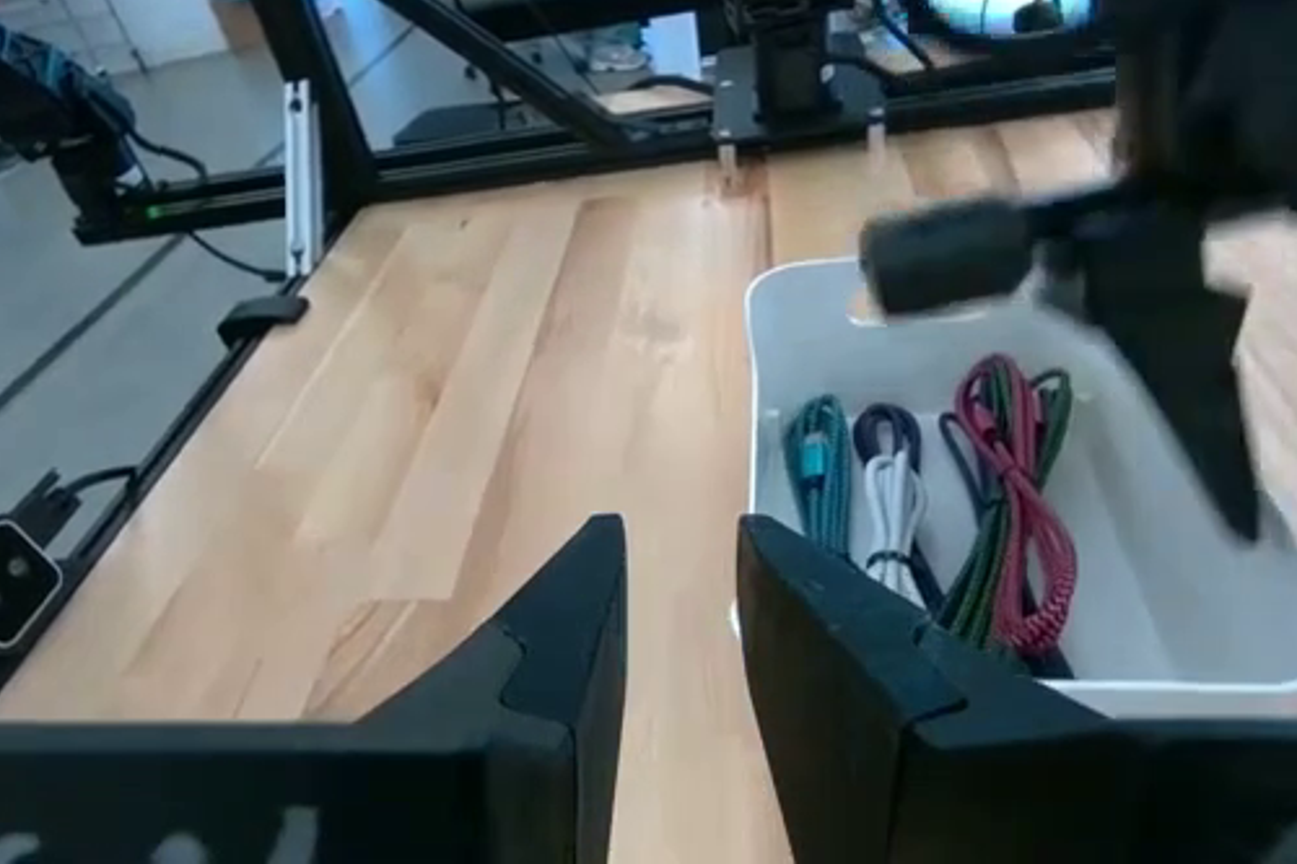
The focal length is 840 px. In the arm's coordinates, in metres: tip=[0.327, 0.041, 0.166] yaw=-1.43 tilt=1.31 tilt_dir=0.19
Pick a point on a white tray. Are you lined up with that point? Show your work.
White tray: at (1241, 611)
Where the gripper would land, going straight down: below the picture
Error right in the picture ~ 0.140 m
Error up in the picture ~ 0.072 m
Picture right, in the arm's axes = (cos(yaw), sin(yaw)) = (cos(-1.43), sin(-1.43)) = (0.140, -0.990)
Picture up, in the arm's axes = (-sin(yaw), cos(yaw)) = (0.990, 0.140)
Move = error right * picture right + error up * picture up = 0.140 * (0.140, -0.990) + 0.072 * (0.990, 0.140) = (0.091, -0.129) m
New position = tip + move = (0.327, 0.041) + (0.091, -0.129) = (0.418, -0.088) m
Distance to move = sqrt(0.091**2 + (-0.129)**2) = 0.158 m
Lined up (within 0.02 m)? 0.158 >= 0.02, so no
